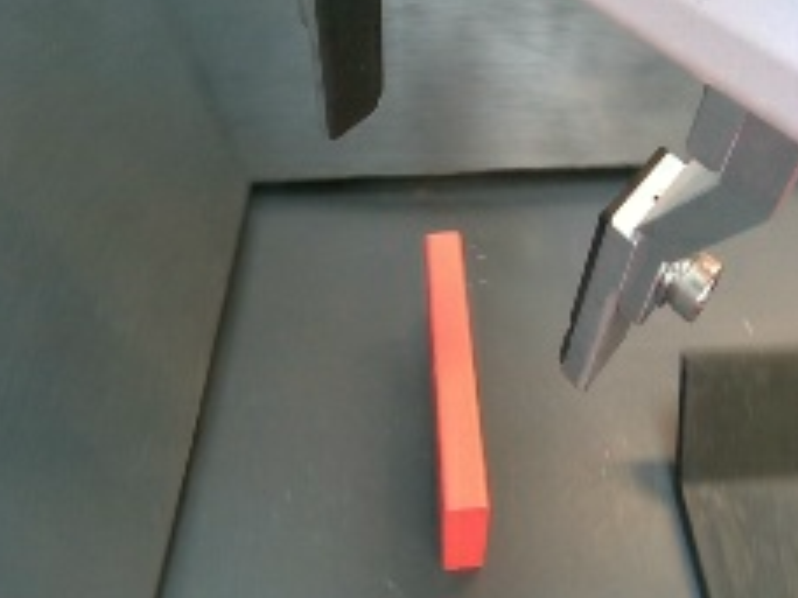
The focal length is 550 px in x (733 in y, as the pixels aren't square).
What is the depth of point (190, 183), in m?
0.28
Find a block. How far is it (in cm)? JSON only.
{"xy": [463, 487], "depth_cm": 18.6}
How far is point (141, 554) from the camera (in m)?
0.20
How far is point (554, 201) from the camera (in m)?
0.31
